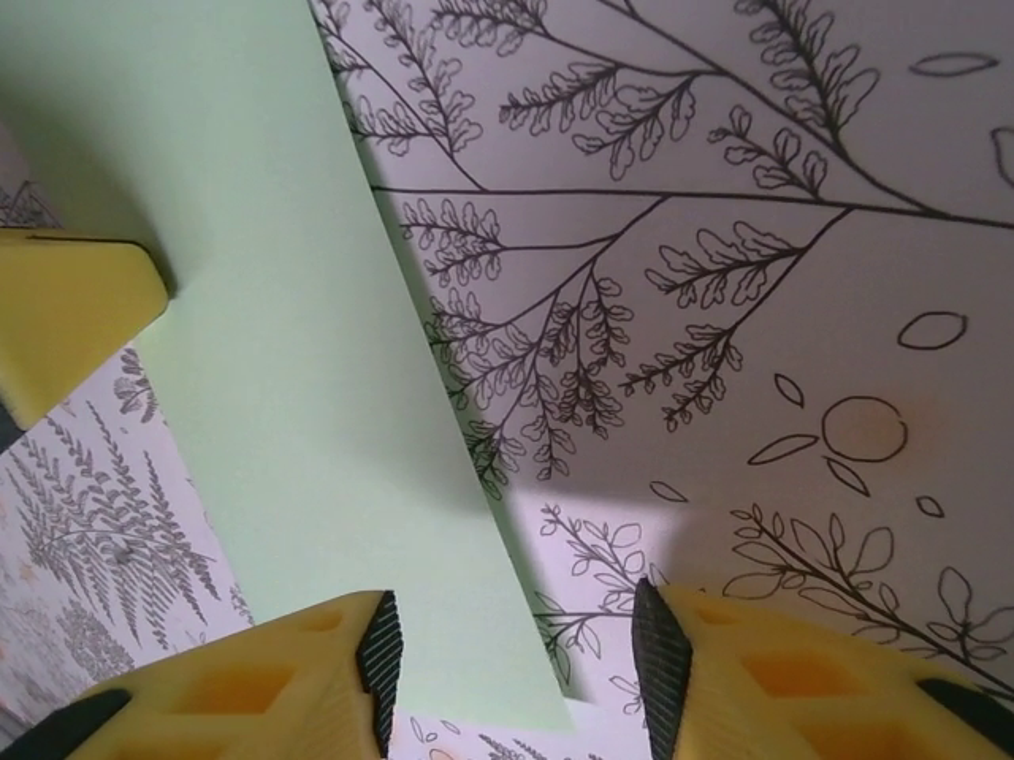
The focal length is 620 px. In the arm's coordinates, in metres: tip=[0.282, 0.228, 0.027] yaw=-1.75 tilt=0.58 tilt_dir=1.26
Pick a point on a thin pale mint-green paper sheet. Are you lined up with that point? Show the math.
Thin pale mint-green paper sheet: at (178, 122)
Going straight down, the gripper lands at: (569, 558)
Offset right in the image: about -0.084 m
Offset up in the image: about 0.071 m
Image right, in the arm's axes = (cos(yaw), sin(yaw)) = (cos(-1.75), sin(-1.75)) = (-0.178, -0.984)
Image up, in the arm's axes = (-sin(yaw), cos(yaw)) = (0.984, -0.178)
Move = offset right * image right + offset up * image up = -0.084 * (-0.178, -0.984) + 0.071 * (0.984, -0.178) = (0.085, 0.070) m
New position = tip + move = (0.282, 0.228) + (0.085, 0.070) = (0.367, 0.298) m
Length of the move = sqrt(0.085^2 + 0.070^2) = 0.110 m
Lined up (within 0.02 m)? 0.110 >= 0.02, so no
